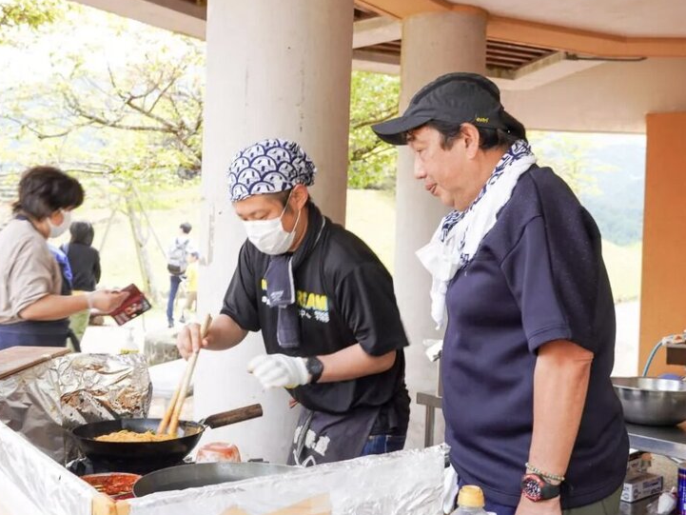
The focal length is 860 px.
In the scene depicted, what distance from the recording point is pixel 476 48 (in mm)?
5918

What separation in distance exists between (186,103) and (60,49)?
2.23 metres

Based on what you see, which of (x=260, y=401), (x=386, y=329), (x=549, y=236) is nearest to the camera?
(x=549, y=236)

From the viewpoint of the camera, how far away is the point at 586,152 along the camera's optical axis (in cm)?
1970

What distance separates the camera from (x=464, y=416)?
6.27 feet

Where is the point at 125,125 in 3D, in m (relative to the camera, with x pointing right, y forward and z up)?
(-2.94, 11.50, 1.79)

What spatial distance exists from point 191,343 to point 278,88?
56.9 inches

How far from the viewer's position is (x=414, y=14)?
5.90 metres

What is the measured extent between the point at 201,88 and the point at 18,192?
7918mm

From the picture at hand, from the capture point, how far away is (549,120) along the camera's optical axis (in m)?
10.1

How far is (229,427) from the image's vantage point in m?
3.53

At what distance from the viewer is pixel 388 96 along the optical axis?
11.3 metres

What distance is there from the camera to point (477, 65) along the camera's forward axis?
587 cm

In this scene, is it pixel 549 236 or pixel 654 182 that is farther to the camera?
pixel 654 182

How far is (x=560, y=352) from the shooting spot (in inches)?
67.2

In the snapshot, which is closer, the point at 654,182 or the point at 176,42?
the point at 654,182

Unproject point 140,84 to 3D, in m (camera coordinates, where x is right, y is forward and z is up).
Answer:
(-2.75, 11.56, 2.35)

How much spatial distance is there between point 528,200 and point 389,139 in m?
0.44

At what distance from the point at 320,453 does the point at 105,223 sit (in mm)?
22189

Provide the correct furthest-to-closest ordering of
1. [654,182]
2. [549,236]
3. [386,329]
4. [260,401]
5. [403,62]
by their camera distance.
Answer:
[654,182] → [403,62] → [260,401] → [386,329] → [549,236]

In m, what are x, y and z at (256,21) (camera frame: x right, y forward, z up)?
(-0.35, 3.43, 0.95)

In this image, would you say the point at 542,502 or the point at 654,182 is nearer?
the point at 542,502

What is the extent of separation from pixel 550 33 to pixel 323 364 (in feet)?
16.1
